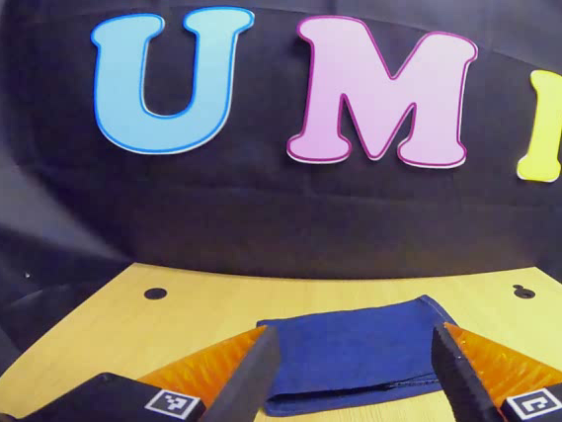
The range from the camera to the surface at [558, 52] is 0.440 metres.
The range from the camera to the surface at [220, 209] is 0.655 metres.
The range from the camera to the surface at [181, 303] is 0.650 metres.
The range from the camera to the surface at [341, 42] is 0.485 metres.
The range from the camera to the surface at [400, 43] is 0.484 metres.
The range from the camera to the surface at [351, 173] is 0.589 metres.
